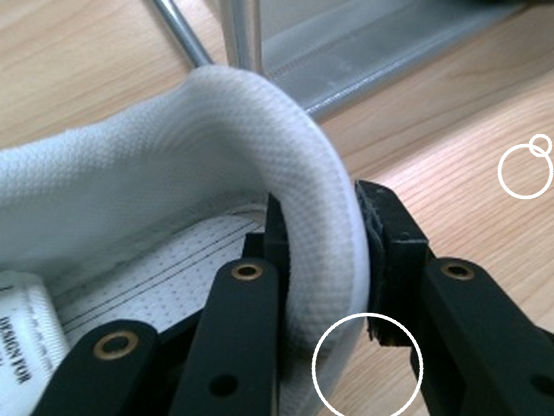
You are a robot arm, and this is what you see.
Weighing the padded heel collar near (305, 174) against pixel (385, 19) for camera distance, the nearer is the padded heel collar near (305, 174).
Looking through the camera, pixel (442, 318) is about 0.064 metres away.
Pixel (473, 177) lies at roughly 0.164 metres from the camera.
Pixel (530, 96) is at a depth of 0.178 metres.
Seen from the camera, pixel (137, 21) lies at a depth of 0.179 metres.
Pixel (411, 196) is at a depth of 0.160 metres.
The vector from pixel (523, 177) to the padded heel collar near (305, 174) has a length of 0.138 metres.
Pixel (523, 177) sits 0.165 metres from the camera.
